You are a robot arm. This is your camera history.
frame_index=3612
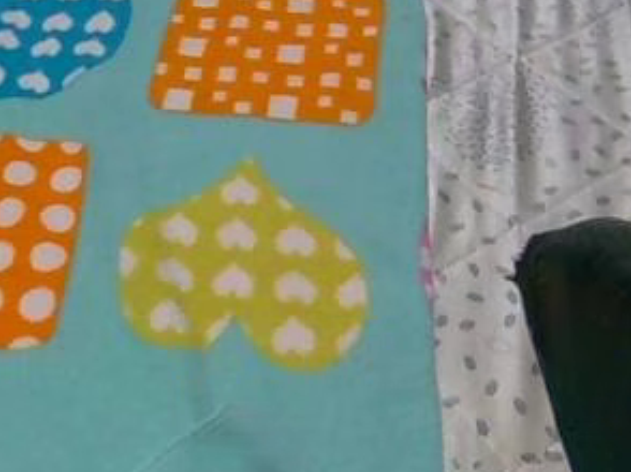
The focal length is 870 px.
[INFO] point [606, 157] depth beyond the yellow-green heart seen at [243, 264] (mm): 67
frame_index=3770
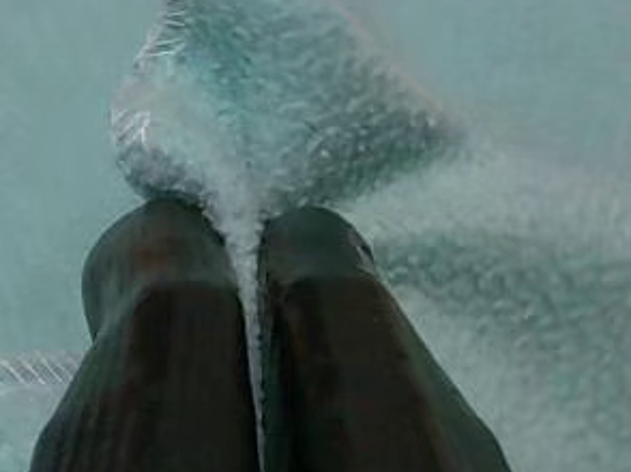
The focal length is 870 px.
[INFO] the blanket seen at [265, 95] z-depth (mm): 105
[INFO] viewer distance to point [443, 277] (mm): 106
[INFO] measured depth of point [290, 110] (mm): 106
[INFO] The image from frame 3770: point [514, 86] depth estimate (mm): 120
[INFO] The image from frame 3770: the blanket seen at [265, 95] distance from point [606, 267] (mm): 43
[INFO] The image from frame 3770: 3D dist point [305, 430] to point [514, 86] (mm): 69
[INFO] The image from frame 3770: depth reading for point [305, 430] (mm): 66
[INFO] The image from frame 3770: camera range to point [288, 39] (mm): 109
